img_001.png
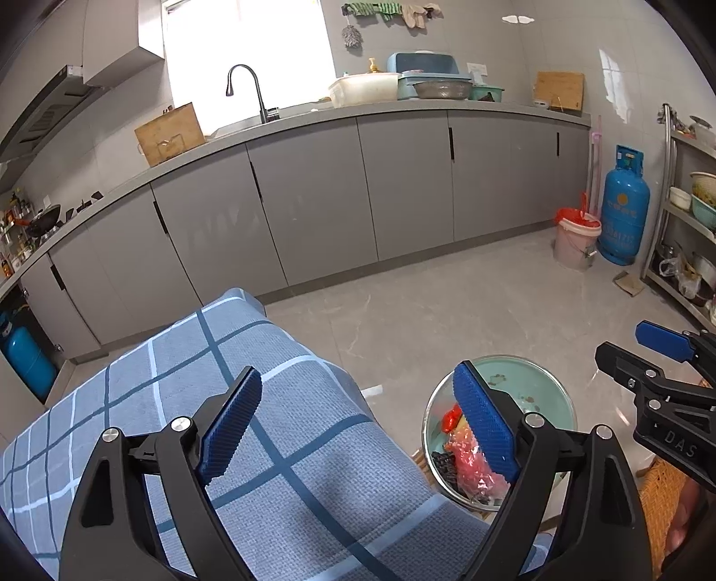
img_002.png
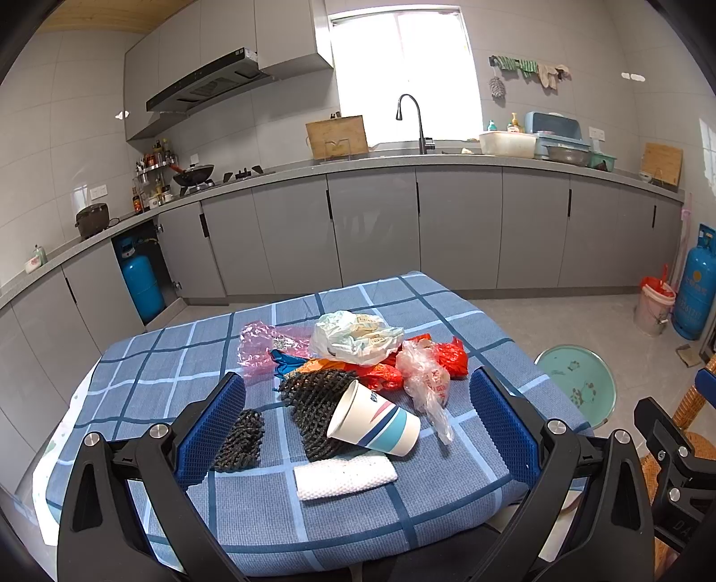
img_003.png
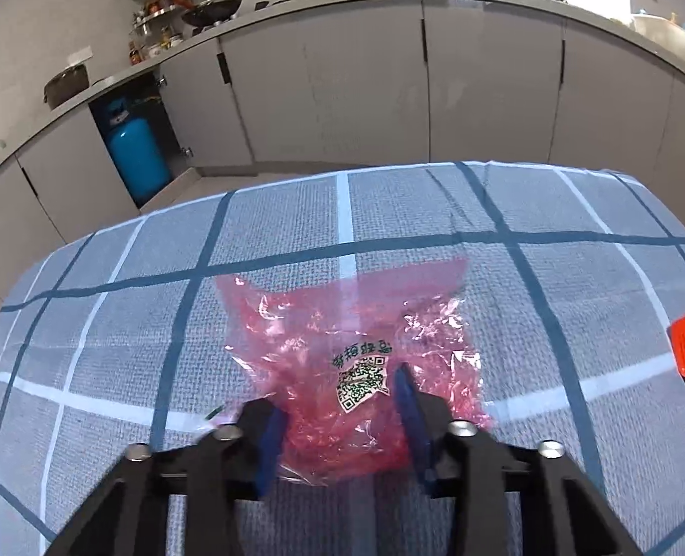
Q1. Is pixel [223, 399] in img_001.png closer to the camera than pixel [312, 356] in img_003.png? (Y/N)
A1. Y

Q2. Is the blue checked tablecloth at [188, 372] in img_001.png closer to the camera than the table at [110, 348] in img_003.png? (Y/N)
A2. N

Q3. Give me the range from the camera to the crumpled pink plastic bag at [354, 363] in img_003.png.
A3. around 123 millimetres

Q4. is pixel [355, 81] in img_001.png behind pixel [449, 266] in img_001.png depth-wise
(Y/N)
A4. N

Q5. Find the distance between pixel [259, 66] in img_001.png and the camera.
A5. around 1082 millimetres

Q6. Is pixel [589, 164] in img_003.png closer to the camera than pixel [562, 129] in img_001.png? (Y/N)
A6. Y

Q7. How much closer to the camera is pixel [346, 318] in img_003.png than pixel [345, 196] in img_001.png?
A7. 915 millimetres

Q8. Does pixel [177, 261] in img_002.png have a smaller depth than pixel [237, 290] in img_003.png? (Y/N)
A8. N

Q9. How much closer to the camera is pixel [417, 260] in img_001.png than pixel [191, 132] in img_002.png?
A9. 412 millimetres

